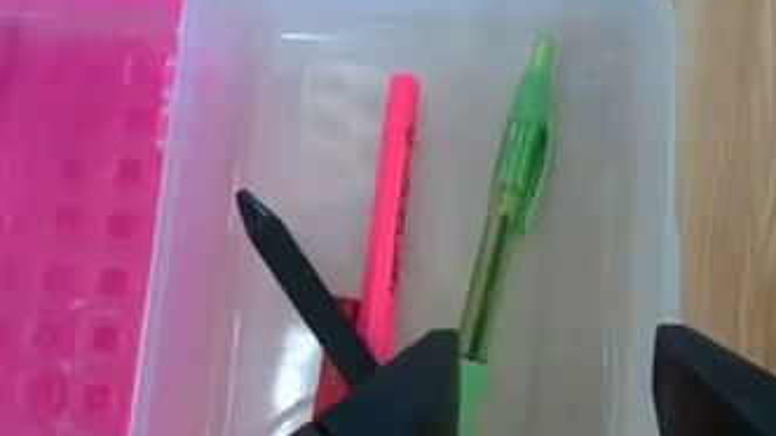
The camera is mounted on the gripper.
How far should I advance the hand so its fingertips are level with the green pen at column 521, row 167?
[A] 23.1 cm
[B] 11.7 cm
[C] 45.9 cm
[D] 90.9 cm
B
